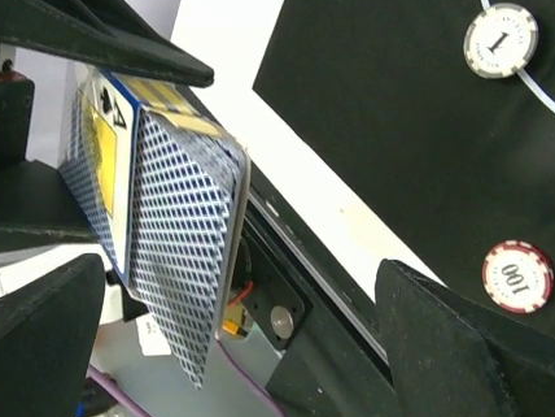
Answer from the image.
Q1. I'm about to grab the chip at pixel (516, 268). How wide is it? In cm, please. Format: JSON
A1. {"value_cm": 3.9}

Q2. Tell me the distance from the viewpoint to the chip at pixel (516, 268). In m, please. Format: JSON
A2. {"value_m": 0.299}

